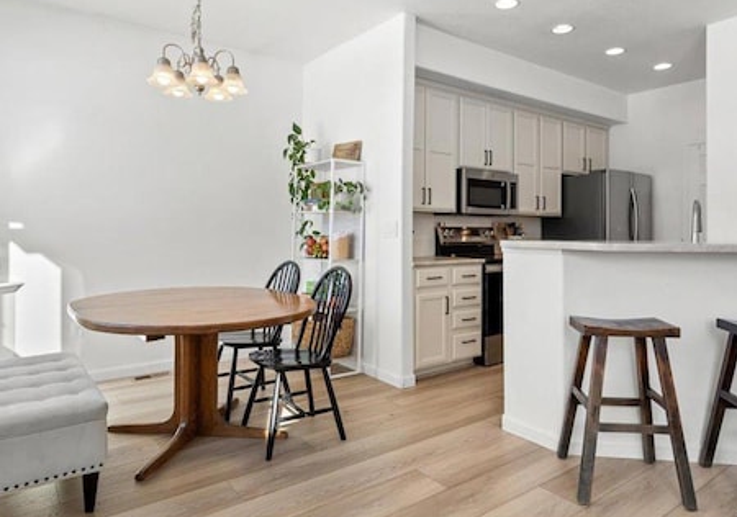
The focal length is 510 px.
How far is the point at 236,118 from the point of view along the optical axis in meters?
4.44

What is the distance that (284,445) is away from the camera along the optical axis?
2.69 metres

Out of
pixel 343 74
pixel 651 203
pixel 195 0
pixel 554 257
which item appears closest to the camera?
pixel 554 257

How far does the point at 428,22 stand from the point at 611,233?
2.72 metres

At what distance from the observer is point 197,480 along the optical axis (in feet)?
7.74

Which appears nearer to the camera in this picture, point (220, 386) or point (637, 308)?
point (637, 308)

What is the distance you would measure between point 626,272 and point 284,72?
138 inches

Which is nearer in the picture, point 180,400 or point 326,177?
point 180,400

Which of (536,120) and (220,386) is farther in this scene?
(536,120)

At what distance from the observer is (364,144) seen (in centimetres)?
410

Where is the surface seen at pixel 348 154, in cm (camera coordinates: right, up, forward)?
(-15, 85, 418)

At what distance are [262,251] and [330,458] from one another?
2.45 m

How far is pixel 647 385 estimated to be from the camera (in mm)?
2237

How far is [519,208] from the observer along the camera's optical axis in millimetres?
4909

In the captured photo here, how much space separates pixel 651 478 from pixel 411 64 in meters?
2.95

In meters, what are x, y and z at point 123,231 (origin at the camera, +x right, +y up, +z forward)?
(-1.83, 0.21, 4.01)

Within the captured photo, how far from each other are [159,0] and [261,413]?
280cm

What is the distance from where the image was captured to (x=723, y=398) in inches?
85.4

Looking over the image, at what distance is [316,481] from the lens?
2.30m

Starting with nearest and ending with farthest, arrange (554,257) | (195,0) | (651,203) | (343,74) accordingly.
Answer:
(554,257) → (195,0) → (343,74) → (651,203)

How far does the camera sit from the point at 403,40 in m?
3.63

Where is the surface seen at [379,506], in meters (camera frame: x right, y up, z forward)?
(0.05, -0.99, 2.08)

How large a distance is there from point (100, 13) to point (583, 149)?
4.66 m
